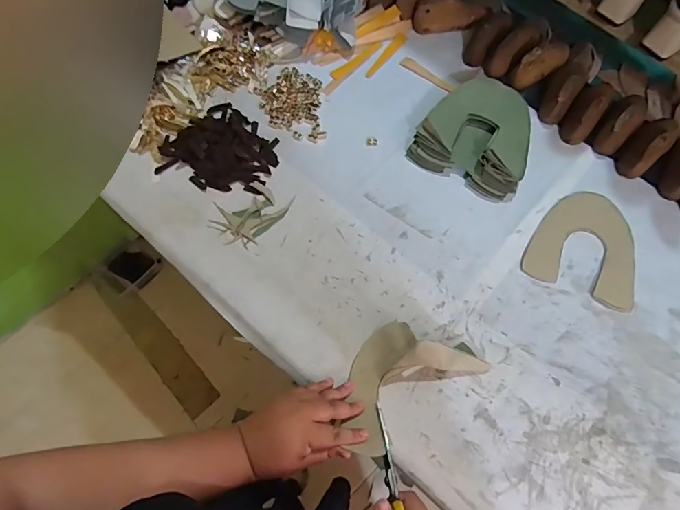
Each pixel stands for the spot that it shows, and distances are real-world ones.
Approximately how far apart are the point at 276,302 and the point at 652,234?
55.5 cm

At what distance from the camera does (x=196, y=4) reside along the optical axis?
746mm

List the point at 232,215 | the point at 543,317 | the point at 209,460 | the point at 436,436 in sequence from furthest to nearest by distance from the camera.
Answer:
the point at 232,215, the point at 543,317, the point at 436,436, the point at 209,460

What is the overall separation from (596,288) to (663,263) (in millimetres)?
106

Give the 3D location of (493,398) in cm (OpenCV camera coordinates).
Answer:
(19.5, 18.3, 51.8)

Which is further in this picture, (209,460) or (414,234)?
(414,234)

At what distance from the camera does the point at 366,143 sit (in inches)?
26.30

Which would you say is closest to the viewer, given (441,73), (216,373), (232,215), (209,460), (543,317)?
(209,460)

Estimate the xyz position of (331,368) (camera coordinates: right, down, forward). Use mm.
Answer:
(-11, 146, 537)

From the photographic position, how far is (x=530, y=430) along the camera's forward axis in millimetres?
503

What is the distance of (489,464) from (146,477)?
372 mm

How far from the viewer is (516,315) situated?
0.560 metres

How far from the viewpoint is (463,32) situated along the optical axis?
0.751m

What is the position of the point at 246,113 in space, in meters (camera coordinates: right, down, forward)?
(-0.153, -0.233, 0.691)

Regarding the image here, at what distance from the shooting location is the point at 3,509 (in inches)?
11.39

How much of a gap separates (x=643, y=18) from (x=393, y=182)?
1.495 ft

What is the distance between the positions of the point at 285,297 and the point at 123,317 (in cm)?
101.2

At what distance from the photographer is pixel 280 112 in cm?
68.9

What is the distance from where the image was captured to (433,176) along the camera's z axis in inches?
25.24

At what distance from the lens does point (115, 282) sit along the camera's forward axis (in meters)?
1.416

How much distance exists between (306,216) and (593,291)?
16.64 inches

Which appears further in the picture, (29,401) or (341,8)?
(29,401)

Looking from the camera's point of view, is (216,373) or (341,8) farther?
(216,373)
